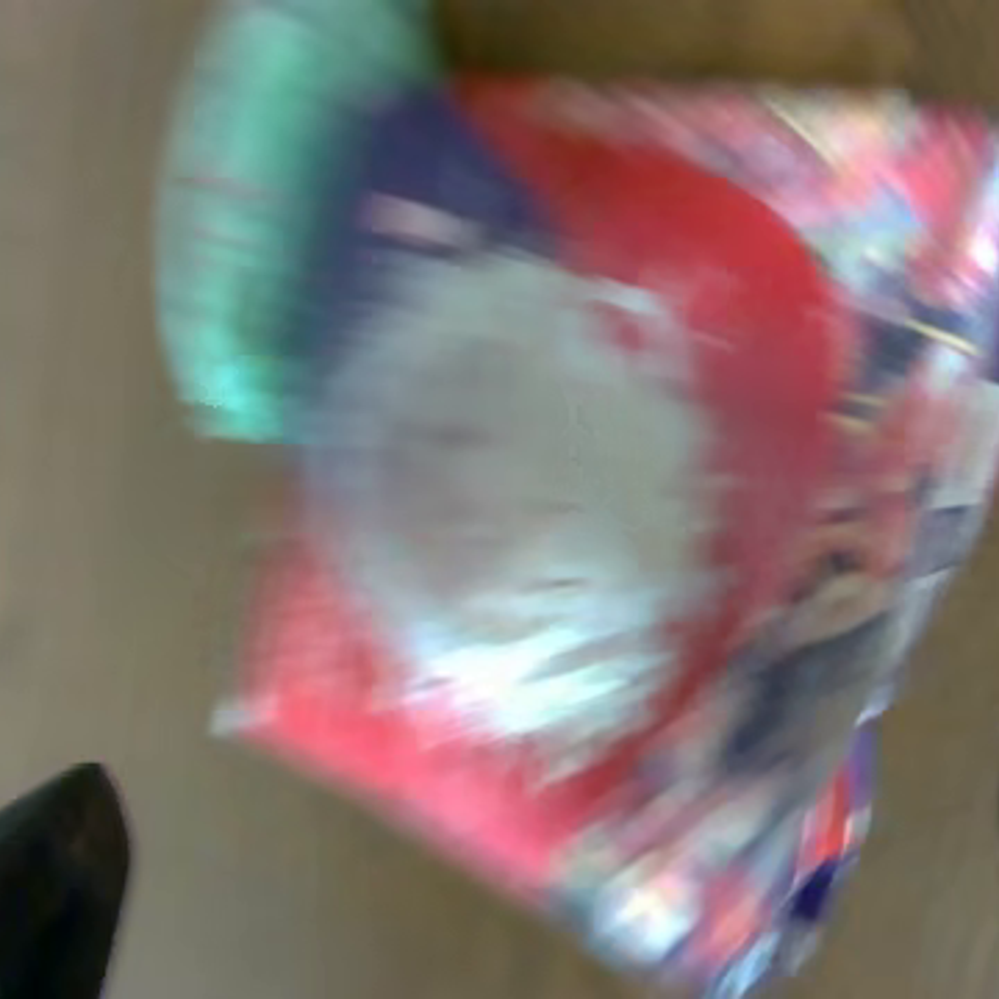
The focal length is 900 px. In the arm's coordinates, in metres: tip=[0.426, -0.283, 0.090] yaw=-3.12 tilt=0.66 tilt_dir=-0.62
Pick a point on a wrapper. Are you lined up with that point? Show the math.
Wrapper: at (578, 667)
Where the gripper would land if lowered vertically: (677, 735)
Offset right in the picture ≈ -0.016 m
Offset up in the picture ≈ 0.007 m
Picture right, in the arm's axes = (cos(yaw), sin(yaw)) = (cos(-3.12), sin(-3.12)) = (-1.000, -0.022)
Picture up, in the arm's axes = (-sin(yaw), cos(yaw)) = (0.022, -1.000)
Move = offset right × picture right + offset up × picture up = -0.016 × (-1.000, -0.022) + 0.007 × (0.022, -1.000) = (0.016, -0.007) m
Goal = tip + move = (0.426, -0.283) + (0.016, -0.007) = (0.442, -0.290) m
Length of the move = √(0.016² + (-0.007)²) = 0.017 m
Lined up (within 0.02 m)? 0.017 < 0.02, so yes
